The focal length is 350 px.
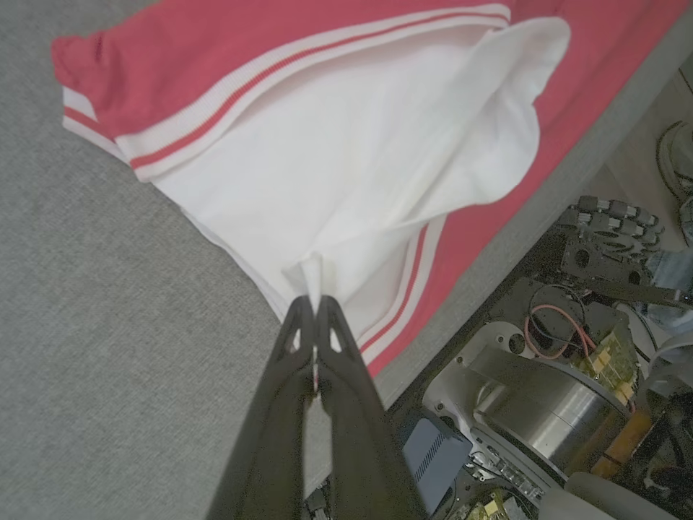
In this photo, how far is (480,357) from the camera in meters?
0.453

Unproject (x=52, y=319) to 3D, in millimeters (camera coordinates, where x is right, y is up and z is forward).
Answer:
(-120, -24, 130)

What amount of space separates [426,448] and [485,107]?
36.4 centimetres

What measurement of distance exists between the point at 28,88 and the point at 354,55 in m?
0.131

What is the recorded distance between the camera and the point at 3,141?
121 millimetres

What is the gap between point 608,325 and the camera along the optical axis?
0.538m

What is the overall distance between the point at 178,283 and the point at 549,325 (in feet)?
1.660

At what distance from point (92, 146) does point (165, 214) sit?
3.8 centimetres

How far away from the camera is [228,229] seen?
0.140 meters

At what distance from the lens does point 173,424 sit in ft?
0.497

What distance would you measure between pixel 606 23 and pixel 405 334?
0.713 feet

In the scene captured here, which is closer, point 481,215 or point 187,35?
point 187,35

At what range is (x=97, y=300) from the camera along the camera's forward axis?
13.5cm

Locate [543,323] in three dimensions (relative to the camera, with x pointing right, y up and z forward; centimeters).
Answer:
(26.9, -8.8, 49.9)

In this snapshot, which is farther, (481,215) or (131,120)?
(481,215)

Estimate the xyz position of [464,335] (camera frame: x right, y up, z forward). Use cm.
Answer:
(14.8, -9.5, 45.4)

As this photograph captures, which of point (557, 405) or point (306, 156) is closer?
point (306, 156)

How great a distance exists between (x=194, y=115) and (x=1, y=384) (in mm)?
135

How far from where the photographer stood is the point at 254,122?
0.465 ft

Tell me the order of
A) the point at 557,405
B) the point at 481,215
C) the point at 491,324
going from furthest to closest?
the point at 491,324 > the point at 557,405 > the point at 481,215

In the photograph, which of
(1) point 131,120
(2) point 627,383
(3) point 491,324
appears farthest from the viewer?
(2) point 627,383

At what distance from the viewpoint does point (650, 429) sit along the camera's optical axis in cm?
27.0

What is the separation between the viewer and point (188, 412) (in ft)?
0.504
